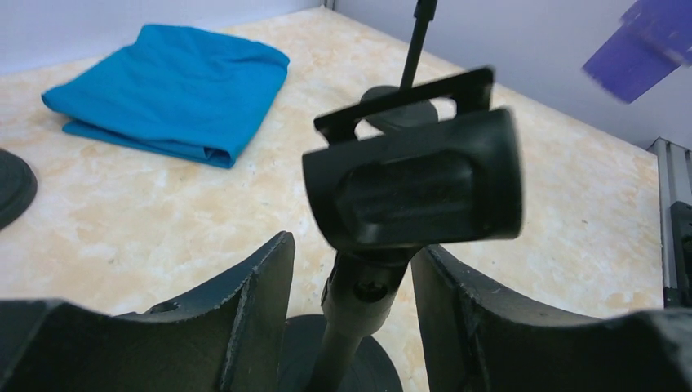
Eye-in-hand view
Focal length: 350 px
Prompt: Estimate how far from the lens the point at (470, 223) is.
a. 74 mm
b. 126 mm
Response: a

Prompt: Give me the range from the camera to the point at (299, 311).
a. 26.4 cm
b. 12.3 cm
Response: a

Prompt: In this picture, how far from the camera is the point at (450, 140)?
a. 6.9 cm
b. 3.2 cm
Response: a

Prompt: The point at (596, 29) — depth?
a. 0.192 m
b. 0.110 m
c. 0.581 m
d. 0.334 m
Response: c

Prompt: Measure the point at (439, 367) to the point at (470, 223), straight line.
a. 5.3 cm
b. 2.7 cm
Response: a

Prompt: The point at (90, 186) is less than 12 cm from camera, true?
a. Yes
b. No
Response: b

